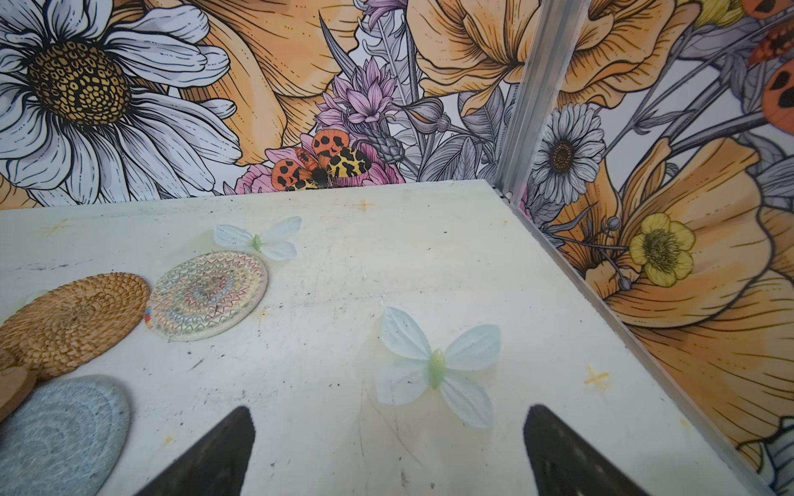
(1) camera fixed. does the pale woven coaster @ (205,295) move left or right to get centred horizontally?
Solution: right
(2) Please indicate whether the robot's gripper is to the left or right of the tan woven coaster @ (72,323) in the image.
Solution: right
